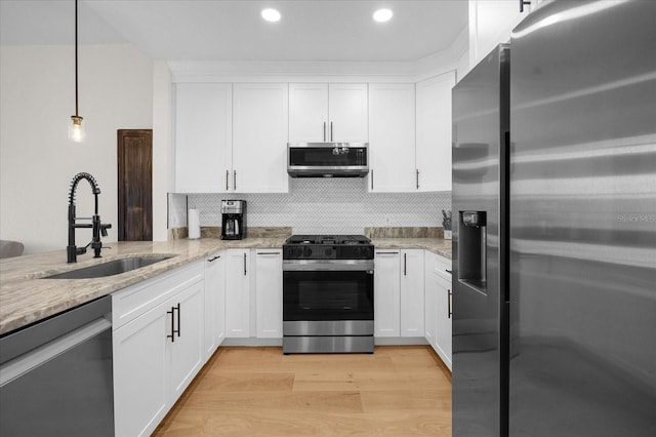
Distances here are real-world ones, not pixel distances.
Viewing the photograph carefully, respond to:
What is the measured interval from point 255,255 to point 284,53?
1.85m

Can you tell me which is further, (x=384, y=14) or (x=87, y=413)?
(x=384, y=14)

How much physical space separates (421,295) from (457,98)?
217 centimetres

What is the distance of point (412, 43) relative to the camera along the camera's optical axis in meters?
3.07

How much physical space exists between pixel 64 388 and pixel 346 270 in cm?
221

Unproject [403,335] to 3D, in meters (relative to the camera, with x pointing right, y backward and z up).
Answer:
(0.67, -3.20, -1.05)

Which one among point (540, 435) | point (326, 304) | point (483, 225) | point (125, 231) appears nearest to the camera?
point (540, 435)

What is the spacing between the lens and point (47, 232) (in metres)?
3.93

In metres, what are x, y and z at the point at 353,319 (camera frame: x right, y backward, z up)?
(0.22, -3.09, -0.87)

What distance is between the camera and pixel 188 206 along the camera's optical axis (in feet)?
12.6

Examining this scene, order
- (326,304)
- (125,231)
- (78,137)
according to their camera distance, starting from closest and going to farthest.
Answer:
(78,137) → (326,304) → (125,231)

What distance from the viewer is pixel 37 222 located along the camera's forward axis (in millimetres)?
3928

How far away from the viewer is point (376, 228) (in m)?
3.82

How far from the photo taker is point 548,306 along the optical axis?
78 centimetres

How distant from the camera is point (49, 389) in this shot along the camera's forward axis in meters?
1.05

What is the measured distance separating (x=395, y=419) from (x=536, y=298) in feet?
5.31

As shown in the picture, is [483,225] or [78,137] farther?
[78,137]

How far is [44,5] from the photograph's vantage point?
119 inches

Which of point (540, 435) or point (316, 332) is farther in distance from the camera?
point (316, 332)

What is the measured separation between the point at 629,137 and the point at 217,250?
9.12ft

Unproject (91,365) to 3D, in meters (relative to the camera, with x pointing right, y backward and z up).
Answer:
(-0.83, -1.26, -0.52)

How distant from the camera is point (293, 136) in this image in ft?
11.4

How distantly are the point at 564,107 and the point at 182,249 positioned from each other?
260 centimetres
